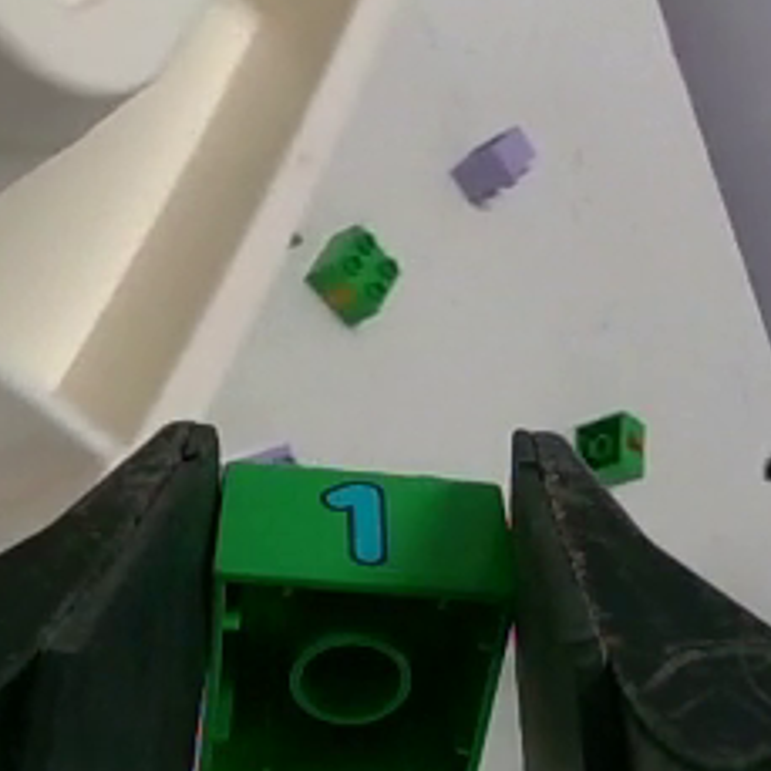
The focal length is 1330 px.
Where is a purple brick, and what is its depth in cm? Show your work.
Pixel: (499, 159)
Edge pixels: (461, 190), (527, 143)
Span in pixels = √((527 − 461)² + (190 − 143)²) = 81 px
Actual span ≈ 4.2 cm
Distance from the camera = focal length × actual span / span in pixels = 1330 × 4.2 / 81 = 69.0 cm
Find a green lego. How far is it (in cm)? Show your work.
Pixel: (351, 277)
Edge pixels: (326, 303), (383, 245)
Span in pixels = √((383 − 326)² + (303 − 245)²) = 81 px
Actual span ≈ 3.8 cm
Distance from the camera = focal length × actual span / span in pixels = 1330 × 3.8 / 81 = 62.4 cm
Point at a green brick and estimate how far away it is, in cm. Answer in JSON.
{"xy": [358, 584], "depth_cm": 12.7}
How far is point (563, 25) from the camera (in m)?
0.843
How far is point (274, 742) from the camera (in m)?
0.142
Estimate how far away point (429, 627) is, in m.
0.134
